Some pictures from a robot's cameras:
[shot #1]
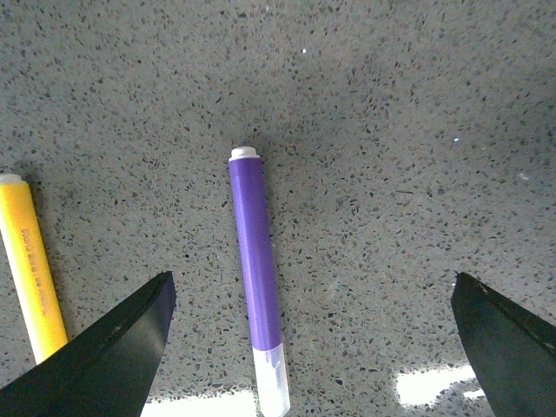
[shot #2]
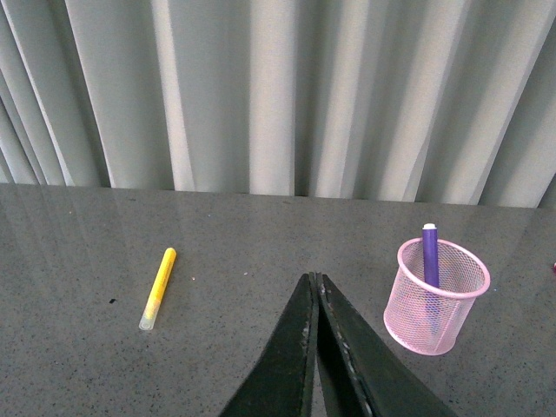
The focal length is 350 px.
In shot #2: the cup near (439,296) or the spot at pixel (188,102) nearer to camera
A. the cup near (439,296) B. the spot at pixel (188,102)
A.
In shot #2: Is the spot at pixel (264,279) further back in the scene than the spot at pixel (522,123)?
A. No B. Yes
A.
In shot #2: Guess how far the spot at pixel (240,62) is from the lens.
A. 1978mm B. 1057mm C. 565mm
C.
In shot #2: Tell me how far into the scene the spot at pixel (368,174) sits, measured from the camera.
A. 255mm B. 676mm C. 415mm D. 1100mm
B.
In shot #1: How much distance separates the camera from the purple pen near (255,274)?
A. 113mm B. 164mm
B.
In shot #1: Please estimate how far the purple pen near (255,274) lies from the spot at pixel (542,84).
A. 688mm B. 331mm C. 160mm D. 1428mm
C.
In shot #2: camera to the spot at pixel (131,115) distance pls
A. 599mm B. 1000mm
A.
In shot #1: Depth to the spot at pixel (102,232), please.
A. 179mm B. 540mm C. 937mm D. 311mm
A.
